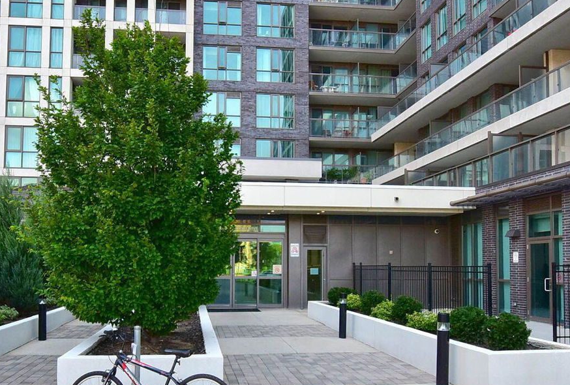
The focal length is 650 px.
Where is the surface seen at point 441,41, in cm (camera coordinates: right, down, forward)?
(772, -751, 3296)

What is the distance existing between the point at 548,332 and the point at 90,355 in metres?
11.2

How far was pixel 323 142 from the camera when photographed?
124ft

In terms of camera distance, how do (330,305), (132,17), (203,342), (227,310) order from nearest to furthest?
(203,342) → (330,305) → (227,310) → (132,17)

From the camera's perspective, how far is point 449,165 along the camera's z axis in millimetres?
29876

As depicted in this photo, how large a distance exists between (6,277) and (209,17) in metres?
24.8

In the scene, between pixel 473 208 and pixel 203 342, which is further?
pixel 473 208

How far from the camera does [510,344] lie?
8.88 meters

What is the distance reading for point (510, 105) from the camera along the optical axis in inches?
922

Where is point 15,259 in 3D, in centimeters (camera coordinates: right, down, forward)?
(-643, 159, 1493)

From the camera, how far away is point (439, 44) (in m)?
33.2

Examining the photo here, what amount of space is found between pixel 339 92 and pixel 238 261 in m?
18.6

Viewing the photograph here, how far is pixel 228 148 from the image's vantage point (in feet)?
31.1

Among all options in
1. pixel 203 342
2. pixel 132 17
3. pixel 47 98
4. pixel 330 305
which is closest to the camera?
pixel 47 98

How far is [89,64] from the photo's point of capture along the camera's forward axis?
9429 mm

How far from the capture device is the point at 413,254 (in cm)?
2380

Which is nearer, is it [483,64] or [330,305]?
[330,305]

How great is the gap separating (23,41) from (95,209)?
28.7 m

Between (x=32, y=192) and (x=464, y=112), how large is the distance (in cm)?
2444

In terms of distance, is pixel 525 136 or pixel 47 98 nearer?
pixel 47 98

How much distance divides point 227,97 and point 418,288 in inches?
699

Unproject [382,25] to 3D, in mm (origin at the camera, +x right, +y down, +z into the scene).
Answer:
(6012, -10409, 40962)

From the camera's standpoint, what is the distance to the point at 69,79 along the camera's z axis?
33.2 metres
